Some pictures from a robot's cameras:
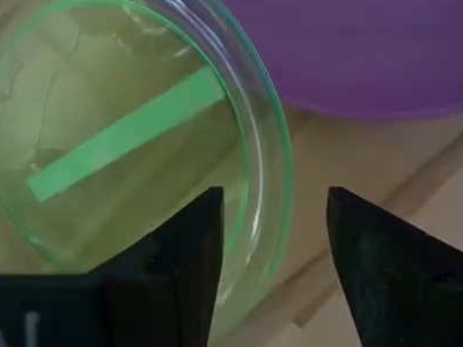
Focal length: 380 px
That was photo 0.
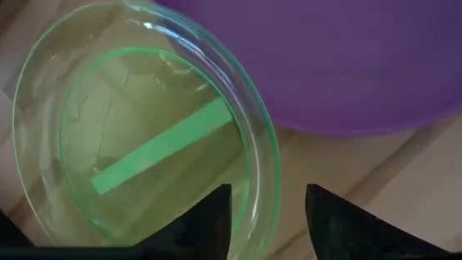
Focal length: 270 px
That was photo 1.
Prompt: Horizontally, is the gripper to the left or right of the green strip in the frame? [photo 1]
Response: right

